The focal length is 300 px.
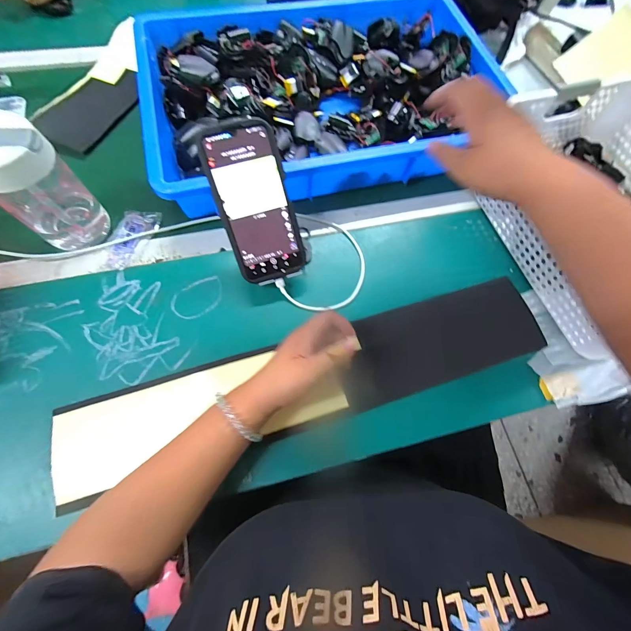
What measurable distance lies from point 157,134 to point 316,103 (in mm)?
276

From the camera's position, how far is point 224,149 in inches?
12.97

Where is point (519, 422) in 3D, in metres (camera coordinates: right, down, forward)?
(0.734, 0.381, 1.079)

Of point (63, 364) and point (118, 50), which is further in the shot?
point (118, 50)

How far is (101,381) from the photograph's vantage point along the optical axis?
1.193 ft

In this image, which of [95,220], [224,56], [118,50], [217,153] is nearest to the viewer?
[217,153]

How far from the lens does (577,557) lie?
8.29 inches

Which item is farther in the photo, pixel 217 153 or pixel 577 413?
pixel 577 413

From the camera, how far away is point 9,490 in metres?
0.325

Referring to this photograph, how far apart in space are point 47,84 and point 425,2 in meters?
0.704

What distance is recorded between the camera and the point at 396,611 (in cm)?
18.1

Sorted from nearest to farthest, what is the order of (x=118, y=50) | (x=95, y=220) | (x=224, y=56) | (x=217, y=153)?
(x=217, y=153) → (x=95, y=220) → (x=224, y=56) → (x=118, y=50)

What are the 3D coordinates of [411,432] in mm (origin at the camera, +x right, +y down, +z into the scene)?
(114, 137, 358)

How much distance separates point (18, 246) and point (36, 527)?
37.1 cm

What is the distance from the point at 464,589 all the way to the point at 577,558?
9.2 cm

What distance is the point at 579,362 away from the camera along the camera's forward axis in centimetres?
37.9

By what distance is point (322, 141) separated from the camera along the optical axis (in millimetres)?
484

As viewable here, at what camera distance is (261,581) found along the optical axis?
20.2 centimetres

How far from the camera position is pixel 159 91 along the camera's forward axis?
476 millimetres

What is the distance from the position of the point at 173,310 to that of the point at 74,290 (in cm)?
13.3

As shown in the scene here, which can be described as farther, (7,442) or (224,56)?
(224,56)

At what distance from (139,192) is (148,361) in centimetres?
30.1

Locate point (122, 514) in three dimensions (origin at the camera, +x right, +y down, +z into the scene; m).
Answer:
(-0.157, 0.162, 0.255)
